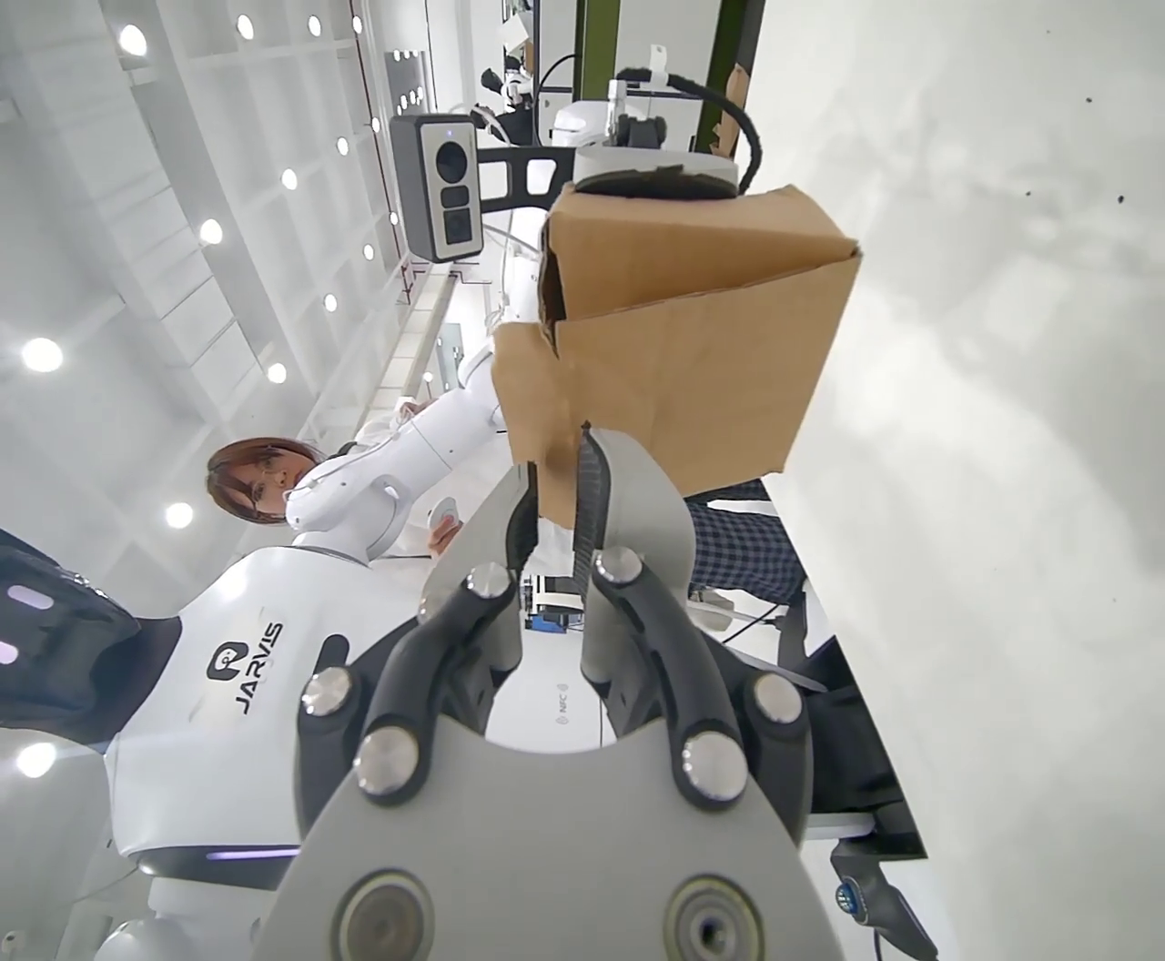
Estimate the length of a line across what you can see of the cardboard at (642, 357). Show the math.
Actual span ≈ 10.2 cm
Endpoints: (495, 357), (825, 357)
Span in the image = 825 − 495 = 330 px
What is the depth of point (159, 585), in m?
3.541
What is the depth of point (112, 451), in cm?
315.1
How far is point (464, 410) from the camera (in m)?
0.552
